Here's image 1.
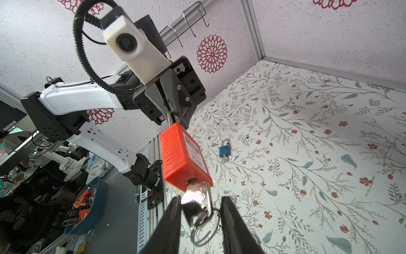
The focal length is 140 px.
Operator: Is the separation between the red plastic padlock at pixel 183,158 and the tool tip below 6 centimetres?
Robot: Yes
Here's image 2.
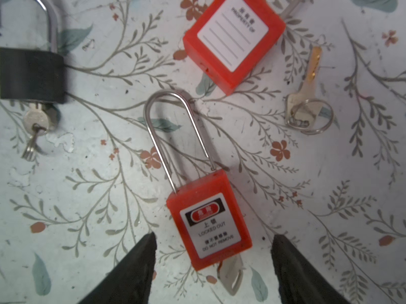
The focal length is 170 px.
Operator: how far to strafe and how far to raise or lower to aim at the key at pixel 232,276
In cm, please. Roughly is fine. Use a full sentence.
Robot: Lining up the fingers on the key at pixel 232,276 means moving them 1 centimetre right and 3 centimetres down.
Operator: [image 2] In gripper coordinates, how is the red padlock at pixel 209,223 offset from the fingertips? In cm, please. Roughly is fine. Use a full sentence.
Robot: In the end effector's own frame, reaching the red padlock at pixel 209,223 takes a move of 0 centimetres left, 0 centimetres up and 1 centimetre forward.
